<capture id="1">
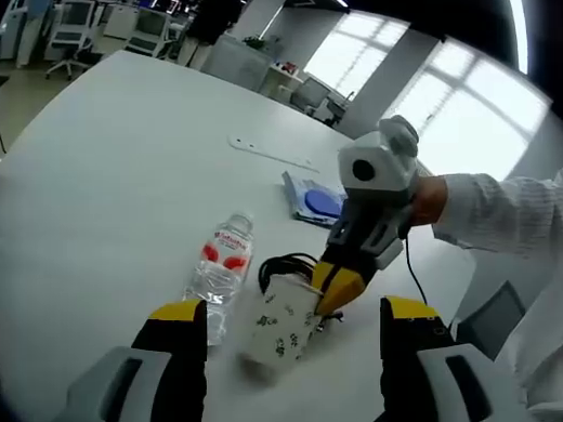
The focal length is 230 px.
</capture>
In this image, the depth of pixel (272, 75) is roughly 325.1 cm.
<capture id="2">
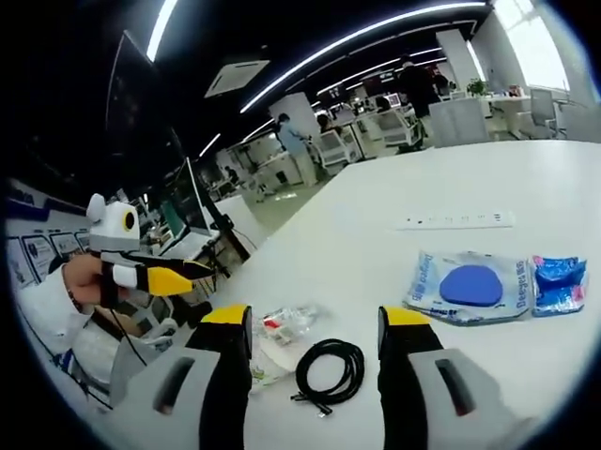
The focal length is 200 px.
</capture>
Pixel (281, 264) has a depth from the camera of 54.0 cm.
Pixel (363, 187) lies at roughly 74.5 cm from the camera.
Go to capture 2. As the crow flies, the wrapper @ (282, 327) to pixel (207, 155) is 541.2 cm.
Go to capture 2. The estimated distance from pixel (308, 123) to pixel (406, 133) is 352.3 cm.
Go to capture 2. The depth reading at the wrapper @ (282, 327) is 28.1 cm.
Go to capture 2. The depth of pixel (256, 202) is 468.6 cm.
